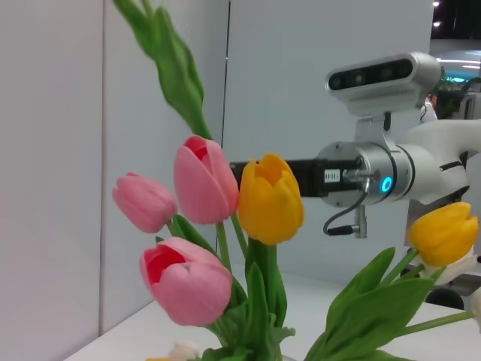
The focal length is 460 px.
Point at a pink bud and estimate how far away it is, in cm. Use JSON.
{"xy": [186, 278], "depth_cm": 18.3}
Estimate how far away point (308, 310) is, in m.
0.85
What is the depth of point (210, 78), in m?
0.94
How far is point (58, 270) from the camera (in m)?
0.60
